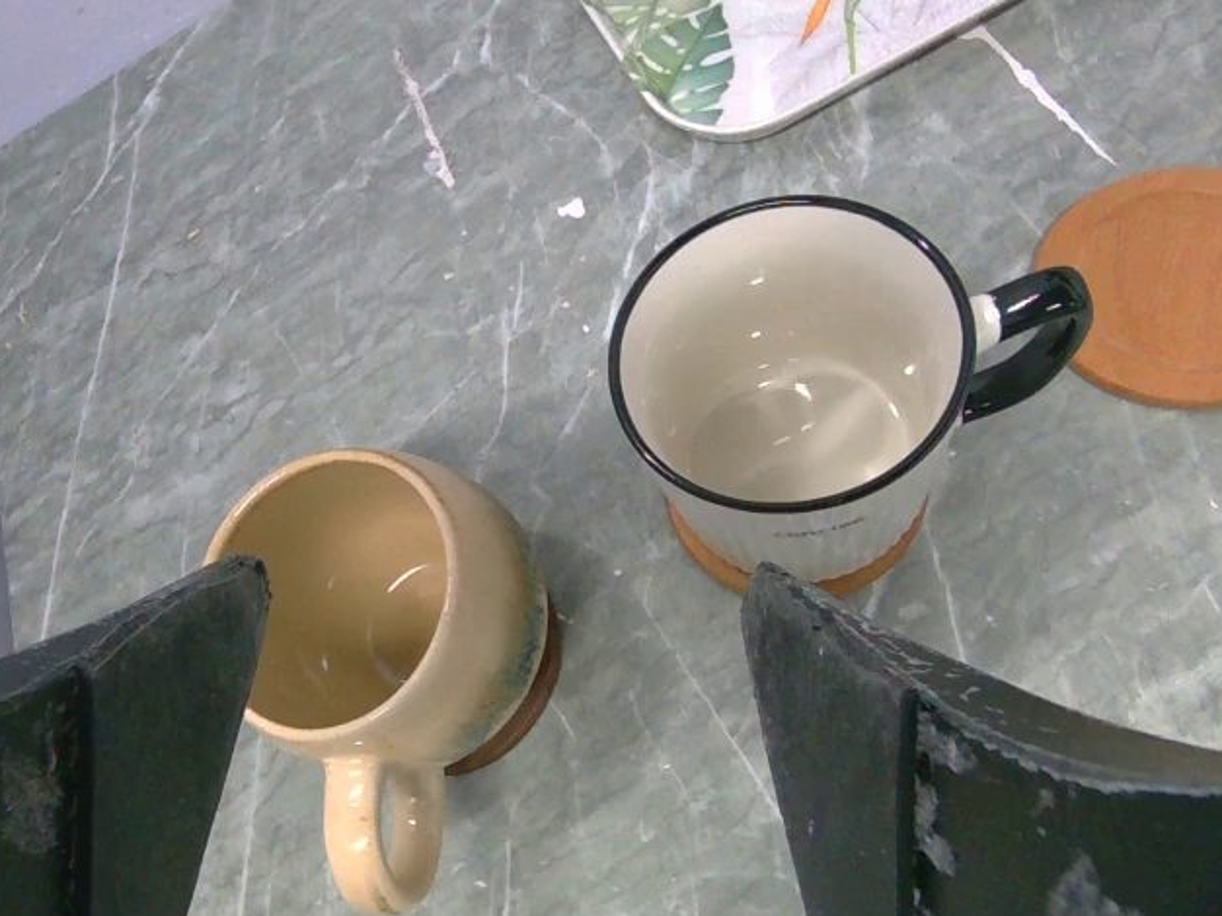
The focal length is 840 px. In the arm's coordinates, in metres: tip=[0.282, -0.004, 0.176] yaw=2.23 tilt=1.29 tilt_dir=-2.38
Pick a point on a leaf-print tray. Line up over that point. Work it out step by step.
Leaf-print tray: pixel (733, 63)
Going straight down, the gripper lands at: (666, 694)
Gap right in the image ≈ 0.045 m
Gap up in the image ≈ 0.267 m
Image right, in the arm's axes = (cos(yaw), sin(yaw)) = (cos(2.23), sin(2.23)) = (-0.612, 0.790)
Image up, in the arm's axes = (-sin(yaw), cos(yaw)) = (-0.790, -0.612)
Move = gap right · image right + gap up · image up = 0.045 · (-0.612, 0.790) + 0.267 · (-0.790, -0.612) = (-0.238, -0.128) m
Target = tip + move = (0.282, -0.004) + (-0.238, -0.128) = (0.044, -0.132) m
Length of the move = √((-0.238)² + (-0.128)²) = 0.270 m
Lined up before the move (within 0.02 m)? 0.270 ≥ 0.02, so no
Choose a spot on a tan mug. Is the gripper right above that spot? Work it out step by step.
Tan mug: pixel (406, 618)
Going straight down, the gripper lands at: (666, 694)
Gap right in the image ≈ -0.098 m
Gap up in the image ≈ 0.030 m
Image right, in the arm's axes = (cos(yaw), sin(yaw)) = (cos(2.23), sin(2.23)) = (-0.612, 0.790)
Image up, in the arm's axes = (-sin(yaw), cos(yaw)) = (-0.790, -0.612)
Move = gap right · image right + gap up · image up = -0.098 · (-0.612, 0.790) + 0.030 · (-0.790, -0.612) = (0.036, -0.096) m
Target = tip + move = (0.282, -0.004) + (0.036, -0.096) = (0.318, -0.100) m
Length of the move = √(0.036² + (-0.096)²) = 0.103 m
Lined up (within 0.02 m)? 0.103 ≥ 0.02, so no
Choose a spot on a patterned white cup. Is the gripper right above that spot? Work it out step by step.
Patterned white cup: pixel (801, 332)
Going straight down, the gripper lands at: (666, 694)
Gap right in the image ≈ 0.058 m
Gap up in the image ≈ 0.097 m
Image right, in the arm's axes = (cos(yaw), sin(yaw)) = (cos(2.23), sin(2.23)) = (-0.612, 0.790)
Image up, in the arm's axes = (-sin(yaw), cos(yaw)) = (-0.790, -0.612)
Move = gap right · image right + gap up · image up = 0.058 · (-0.612, 0.790) + 0.097 · (-0.790, -0.612) = (-0.112, -0.014) m
Target = tip + move = (0.282, -0.004) + (-0.112, -0.014) = (0.170, -0.018) m
Length of the move = √((-0.112)² + (-0.014)²) = 0.113 m
Lined up (within 0.02 m)? 0.113 ≥ 0.02, so no
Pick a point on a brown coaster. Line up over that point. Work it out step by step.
Brown coaster: pixel (1215, 262)
Going straight down, the gripper lands at: (666, 694)
Gap right in the image ≈ 0.193 m
Gap up in the image ≈ 0.134 m
Image right, in the arm's axes = (cos(yaw), sin(yaw)) = (cos(2.23), sin(2.23)) = (-0.612, 0.790)
Image up, in the arm's axes = (-sin(yaw), cos(yaw)) = (-0.790, -0.612)
Move = gap right · image right + gap up · image up = 0.193 · (-0.612, 0.790) + 0.134 · (-0.790, -0.612) = (-0.224, 0.070) m
Target = tip + move = (0.282, -0.004) + (-0.224, 0.070) = (0.058, 0.066) m
Length of the move = √((-0.224)² + 0.070²) = 0.235 m
Lined up before the move (within 0.02 m)? 0.235 ≥ 0.02, so no
